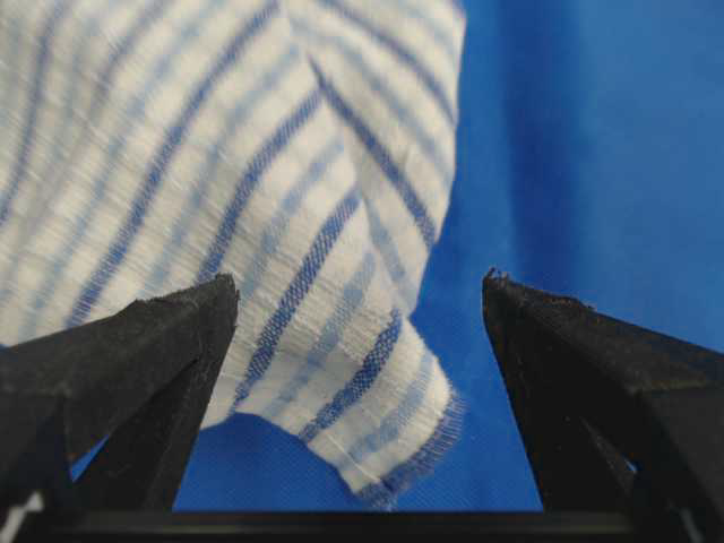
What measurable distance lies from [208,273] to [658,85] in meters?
0.188

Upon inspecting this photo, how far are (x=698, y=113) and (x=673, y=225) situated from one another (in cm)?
4.7

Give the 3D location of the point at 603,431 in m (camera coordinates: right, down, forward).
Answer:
(0.035, 0.023, 0.100)

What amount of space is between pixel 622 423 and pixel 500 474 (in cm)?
16.5

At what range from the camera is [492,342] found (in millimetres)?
158

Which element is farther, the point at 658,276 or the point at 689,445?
the point at 658,276

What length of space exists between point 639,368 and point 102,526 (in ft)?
0.247

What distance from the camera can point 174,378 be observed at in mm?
141

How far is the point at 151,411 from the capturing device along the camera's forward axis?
136 mm

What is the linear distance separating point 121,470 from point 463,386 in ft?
0.492

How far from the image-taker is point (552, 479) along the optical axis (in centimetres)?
12.5

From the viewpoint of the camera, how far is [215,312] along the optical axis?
0.149 m

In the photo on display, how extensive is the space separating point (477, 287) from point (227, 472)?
0.358 ft

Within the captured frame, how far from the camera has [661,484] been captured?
8.7cm

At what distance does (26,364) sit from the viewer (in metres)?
0.103

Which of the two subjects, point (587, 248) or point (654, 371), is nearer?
point (654, 371)

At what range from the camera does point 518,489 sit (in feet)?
0.811

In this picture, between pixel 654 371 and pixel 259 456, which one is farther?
pixel 259 456

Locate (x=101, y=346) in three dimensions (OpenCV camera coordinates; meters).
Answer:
(-0.039, 0.013, 0.112)

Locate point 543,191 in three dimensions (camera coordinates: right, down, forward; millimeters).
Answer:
(72, -28, 267)

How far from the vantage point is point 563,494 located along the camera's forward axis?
0.122 metres
